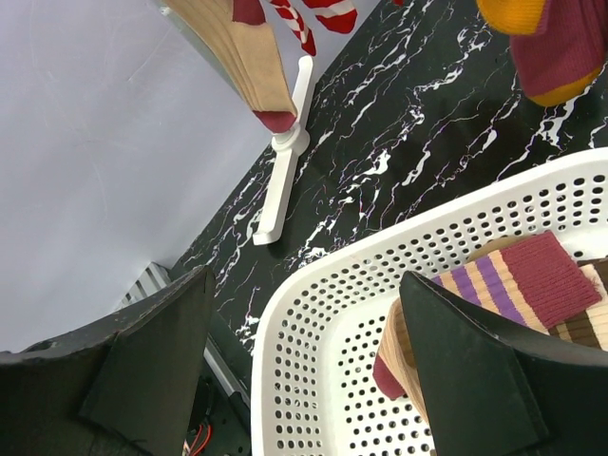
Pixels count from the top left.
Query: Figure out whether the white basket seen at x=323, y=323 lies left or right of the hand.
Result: right
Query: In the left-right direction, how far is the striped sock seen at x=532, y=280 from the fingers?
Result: right by 17.1 centimeters
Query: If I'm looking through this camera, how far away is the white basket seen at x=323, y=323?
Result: 39.0 centimeters
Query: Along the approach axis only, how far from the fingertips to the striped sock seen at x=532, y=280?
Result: 6.8 centimeters
